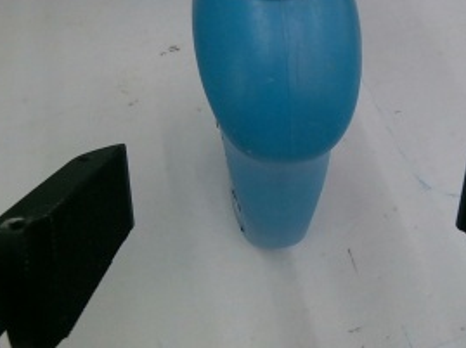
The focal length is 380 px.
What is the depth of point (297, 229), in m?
0.197
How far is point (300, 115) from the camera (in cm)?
10.7
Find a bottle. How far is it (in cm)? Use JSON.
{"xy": [279, 97], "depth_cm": 10.5}
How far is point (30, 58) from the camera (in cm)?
31.5
